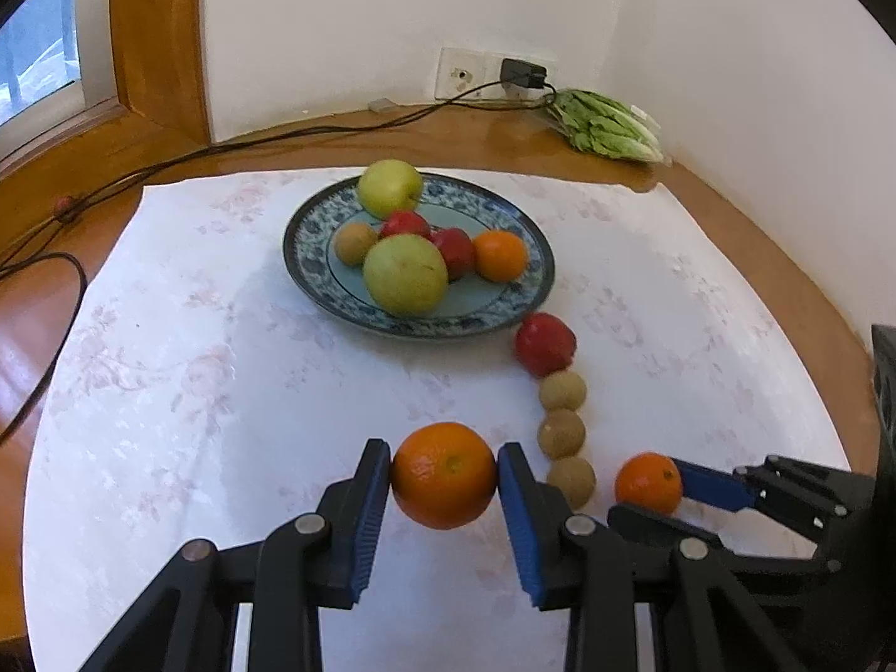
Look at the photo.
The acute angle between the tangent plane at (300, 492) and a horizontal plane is 0 deg.
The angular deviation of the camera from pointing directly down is 41 deg.
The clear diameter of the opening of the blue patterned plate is 16.4cm.
